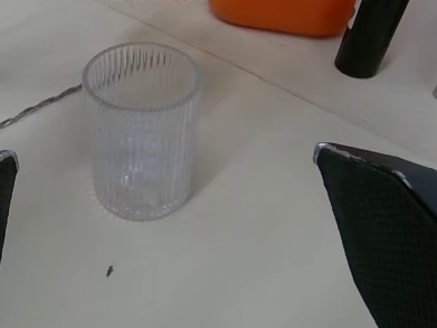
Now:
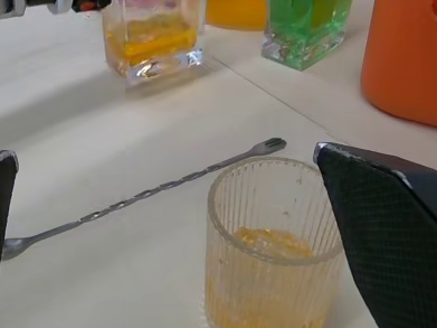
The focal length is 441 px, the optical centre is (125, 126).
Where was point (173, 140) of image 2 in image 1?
[50, 63]
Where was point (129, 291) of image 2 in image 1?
[25, 190]
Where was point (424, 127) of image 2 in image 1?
[259, 30]
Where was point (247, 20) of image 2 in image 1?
out of view
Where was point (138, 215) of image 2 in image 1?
[25, 129]
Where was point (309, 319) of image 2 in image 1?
[177, 170]
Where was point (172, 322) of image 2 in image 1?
[68, 206]
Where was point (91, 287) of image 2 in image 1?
out of view
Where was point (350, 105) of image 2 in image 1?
[201, 20]
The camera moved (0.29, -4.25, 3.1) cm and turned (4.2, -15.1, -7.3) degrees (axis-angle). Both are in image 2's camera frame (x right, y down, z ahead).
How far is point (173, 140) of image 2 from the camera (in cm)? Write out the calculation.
In image 1: (50, 63)
Lens distortion: small
With the camera's turn undone = (50, 63) rotated by (-4.2, 15.1, 7.3) degrees = (173, 95)
Parallax in y = 95 − 140 = -45 px
Pixels from centre = 95 − 126 = -31 px
Depth = (focal length × move down − pixels from centre × move ahead) / parallax = (441 × (-4.25) − (-31) × 3.1) / (-45) = (-1874.25 − (-96.1)) / (-45) = -1778.15 / (-45) = 39.5 cm
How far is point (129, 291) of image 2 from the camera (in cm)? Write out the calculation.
In image 1: (25, 190)
Lens distortion: small
With the camera's turn undone = (25, 190) rotated by (-4.2, 15.1, 7.3) degrees = (133, 216)
Parallax in y = 216 − 291 = -75 px
Pixels from centre = 216 − 126 = 90 px
Depth = (focal length × move down − pixels from centre × move ahead) / parallax = (441 × (-4.25) − 90 × 3.1) / (-75) = (-1874.25 − 279) / (-75) = -2153.25 / (-75) = 28.7 cm
